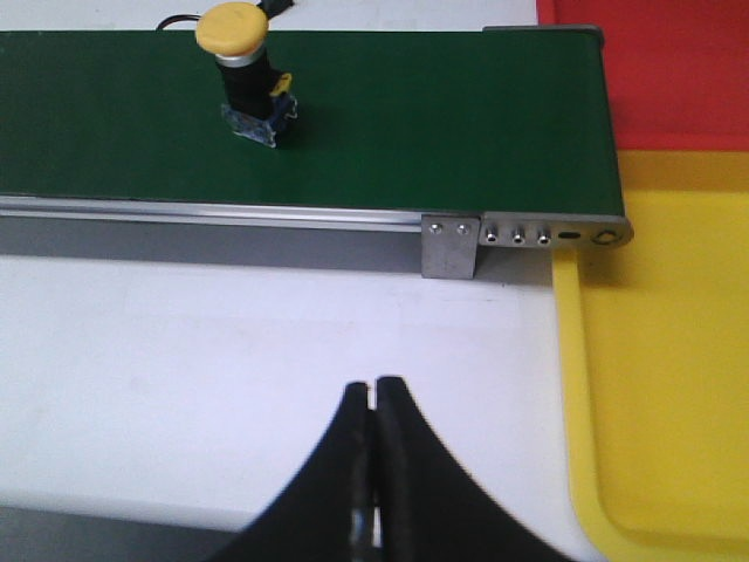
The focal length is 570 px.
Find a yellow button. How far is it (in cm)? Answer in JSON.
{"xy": [232, 28], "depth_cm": 30.1}
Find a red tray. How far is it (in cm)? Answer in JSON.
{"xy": [674, 53], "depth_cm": 46.2}
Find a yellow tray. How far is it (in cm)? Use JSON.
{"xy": [653, 310], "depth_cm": 35.4}
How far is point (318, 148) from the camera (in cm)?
35.2
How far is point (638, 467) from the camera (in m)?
0.31
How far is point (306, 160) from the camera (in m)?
0.35
